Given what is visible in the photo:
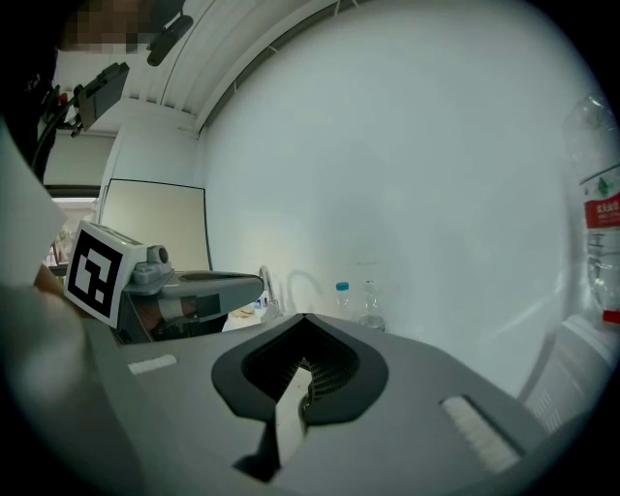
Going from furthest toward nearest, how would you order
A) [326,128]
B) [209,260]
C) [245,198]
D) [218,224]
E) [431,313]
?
[209,260] > [218,224] > [245,198] > [326,128] > [431,313]

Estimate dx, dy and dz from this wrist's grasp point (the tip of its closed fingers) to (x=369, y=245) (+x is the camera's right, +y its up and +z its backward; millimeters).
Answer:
(182, 52, -304)

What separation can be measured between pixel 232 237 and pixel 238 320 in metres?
0.51

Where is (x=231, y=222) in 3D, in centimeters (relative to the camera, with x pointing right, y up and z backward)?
(-51.8, 15.0, -89.5)

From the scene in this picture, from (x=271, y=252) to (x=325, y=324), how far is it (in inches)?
23.41

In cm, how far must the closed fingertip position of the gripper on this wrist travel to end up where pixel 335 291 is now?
39.3

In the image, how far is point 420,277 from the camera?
329mm

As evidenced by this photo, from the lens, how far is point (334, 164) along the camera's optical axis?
1.528ft

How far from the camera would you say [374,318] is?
310 mm

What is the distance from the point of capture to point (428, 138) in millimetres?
292

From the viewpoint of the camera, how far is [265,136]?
2.246 feet

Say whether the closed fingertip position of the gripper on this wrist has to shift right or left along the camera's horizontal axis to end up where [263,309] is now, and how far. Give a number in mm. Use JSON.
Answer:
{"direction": "left", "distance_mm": 183}

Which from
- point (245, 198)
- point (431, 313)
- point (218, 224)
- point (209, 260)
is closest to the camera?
point (431, 313)

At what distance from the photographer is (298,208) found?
558 millimetres

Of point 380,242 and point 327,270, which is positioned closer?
point 380,242

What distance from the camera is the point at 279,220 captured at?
24.47 inches

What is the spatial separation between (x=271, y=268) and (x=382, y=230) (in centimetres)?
49.1

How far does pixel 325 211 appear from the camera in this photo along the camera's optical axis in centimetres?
49.3

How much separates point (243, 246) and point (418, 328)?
0.87 metres

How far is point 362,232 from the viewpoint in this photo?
1.383 feet

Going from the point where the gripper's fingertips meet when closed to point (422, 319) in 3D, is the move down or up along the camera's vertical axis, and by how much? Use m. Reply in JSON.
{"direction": "down", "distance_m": 0.152}

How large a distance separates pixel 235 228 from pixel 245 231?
12.5 centimetres

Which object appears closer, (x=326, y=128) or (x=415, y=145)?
(x=415, y=145)

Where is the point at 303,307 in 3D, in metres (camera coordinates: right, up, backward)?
(-0.023, -0.249, -0.555)

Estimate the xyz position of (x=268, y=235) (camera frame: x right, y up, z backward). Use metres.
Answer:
(-0.189, 0.043, -0.663)

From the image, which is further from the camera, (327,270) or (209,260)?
(209,260)

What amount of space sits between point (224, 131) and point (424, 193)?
1641 mm
